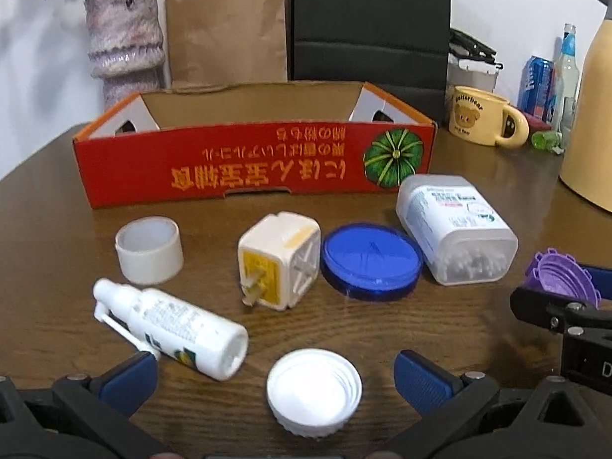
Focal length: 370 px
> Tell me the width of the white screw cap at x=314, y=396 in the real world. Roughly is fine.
0.04 m
